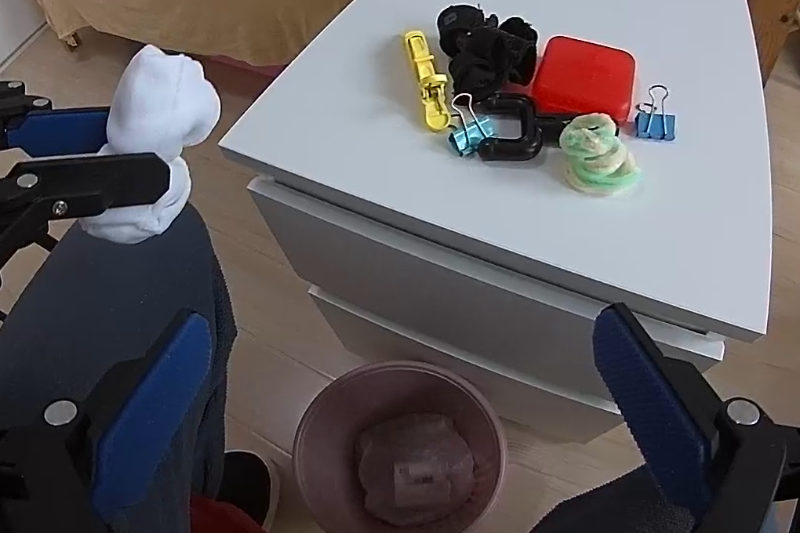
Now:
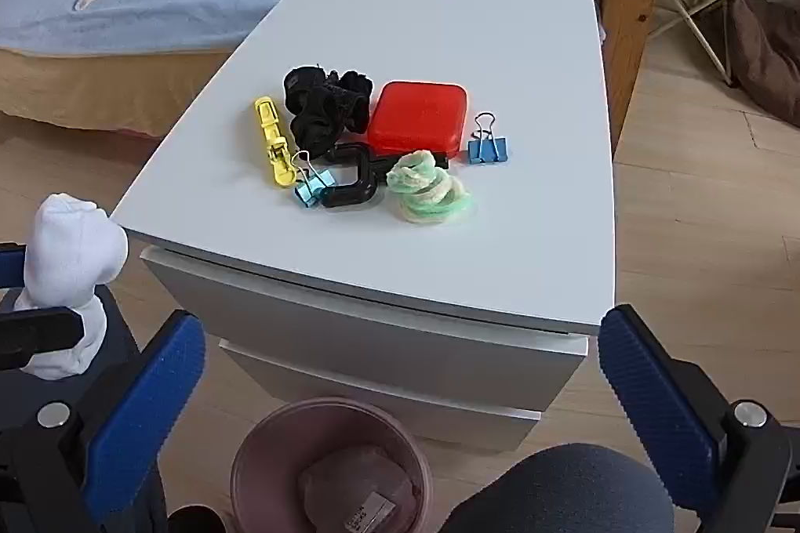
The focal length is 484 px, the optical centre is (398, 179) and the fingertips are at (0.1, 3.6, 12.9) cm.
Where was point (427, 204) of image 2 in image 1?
[599, 173]
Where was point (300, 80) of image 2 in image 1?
[459, 18]
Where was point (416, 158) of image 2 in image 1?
[595, 121]
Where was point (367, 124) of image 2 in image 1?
[532, 76]
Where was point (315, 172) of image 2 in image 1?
[473, 119]
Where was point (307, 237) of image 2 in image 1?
[456, 189]
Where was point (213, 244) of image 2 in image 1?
[340, 182]
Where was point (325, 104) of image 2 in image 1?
[494, 47]
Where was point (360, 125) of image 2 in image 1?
[524, 77]
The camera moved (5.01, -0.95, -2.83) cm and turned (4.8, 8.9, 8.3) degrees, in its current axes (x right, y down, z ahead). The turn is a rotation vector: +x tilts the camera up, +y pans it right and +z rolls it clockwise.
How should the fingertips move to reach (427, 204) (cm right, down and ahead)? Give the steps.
In image 1: (599, 173)
Lens distortion: too large to triangulate
Estimated depth ~ 27.7 cm
Right of the camera = (x - centre x) * depth / focal length = (427 - 398) * 27.7 / 484 = 1.7 cm
Down from the camera = (y - centre y) * depth / focal length = (204 - 179) * 27.7 / 484 = 1.4 cm
From the fingertips = (right, down, depth) - fingertips = (1.7, 1.4, 27.7) - (0.1, 3.6, 12.9) = (1.6, -2.2, 14.8) cm
Is that point where the fingertips would close? no
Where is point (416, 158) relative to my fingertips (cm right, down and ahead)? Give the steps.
In image 1: (595, 121)
Lens distortion: too large to triangulate
Estimated depth ~ 28.2 cm
Right of the camera = (x - centre x) * depth / focal length = (416 - 398) * 28.2 / 484 = 1.0 cm
Down from the camera = (y - centre y) * depth / focal length = (158 - 179) * 28.2 / 484 = -1.2 cm
From the fingertips = (right, down, depth) - fingertips = (1.0, -1.2, 28.2) - (0.1, 3.6, 12.9) = (0.9, -4.8, 15.3) cm
Is that point where the fingertips would close? no
